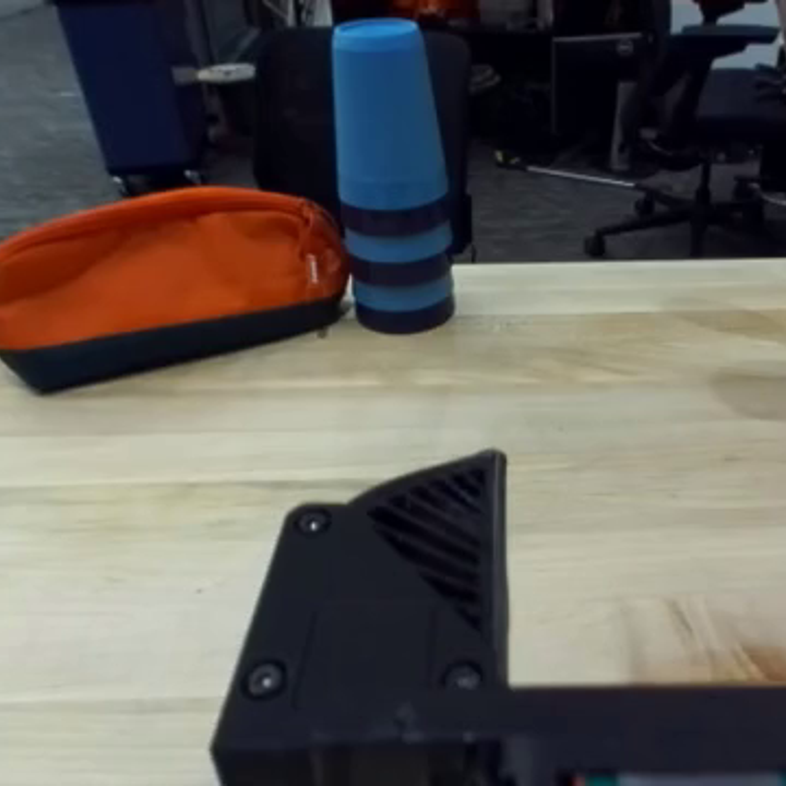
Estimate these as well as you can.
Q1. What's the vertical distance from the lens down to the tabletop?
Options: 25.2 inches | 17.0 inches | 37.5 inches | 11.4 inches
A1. 11.4 inches

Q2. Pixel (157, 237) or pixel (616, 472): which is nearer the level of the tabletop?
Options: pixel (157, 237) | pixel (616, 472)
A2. pixel (616, 472)

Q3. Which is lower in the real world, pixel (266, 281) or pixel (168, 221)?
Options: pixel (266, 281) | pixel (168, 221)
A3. pixel (266, 281)

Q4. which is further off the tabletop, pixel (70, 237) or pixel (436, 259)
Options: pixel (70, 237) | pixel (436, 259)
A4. pixel (70, 237)

